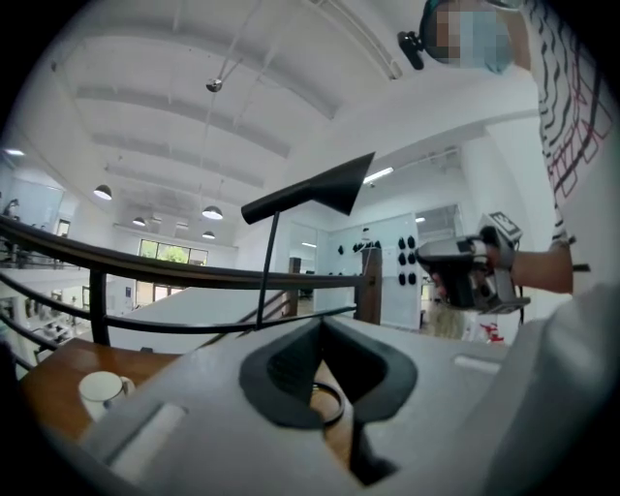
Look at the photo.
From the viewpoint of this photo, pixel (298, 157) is 2.952 metres away.
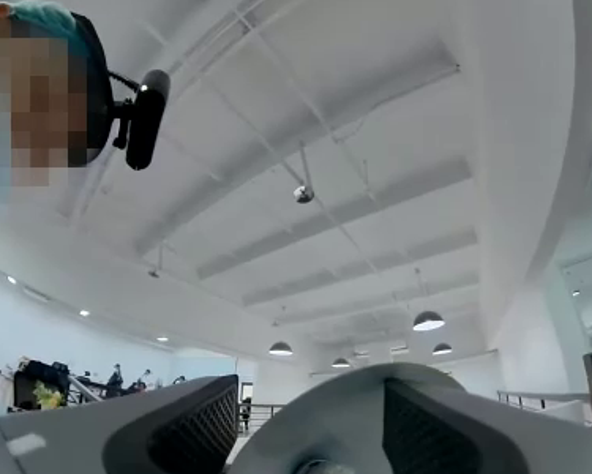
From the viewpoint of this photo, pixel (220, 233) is 4.327 metres away.
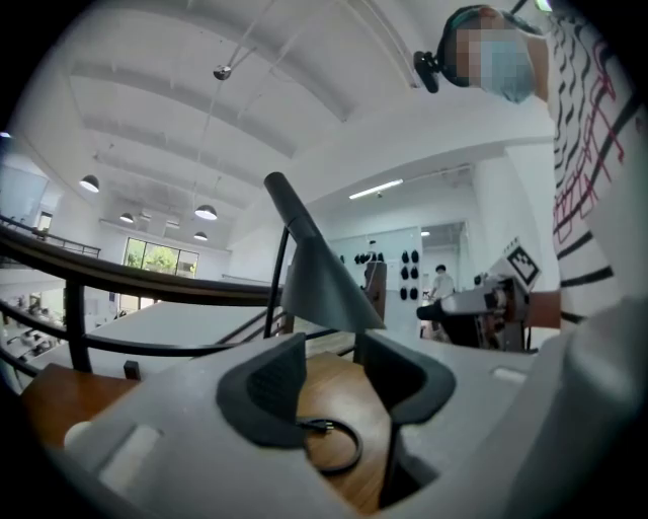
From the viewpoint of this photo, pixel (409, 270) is 3.082 metres away.
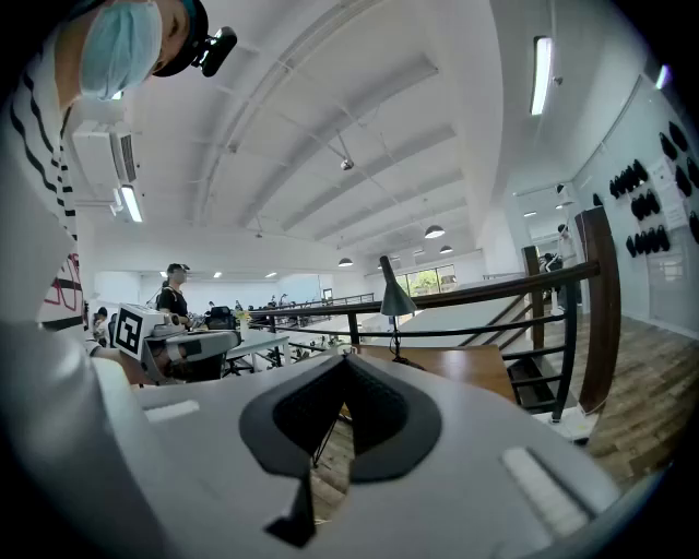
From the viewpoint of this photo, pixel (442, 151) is 2.949 metres away.
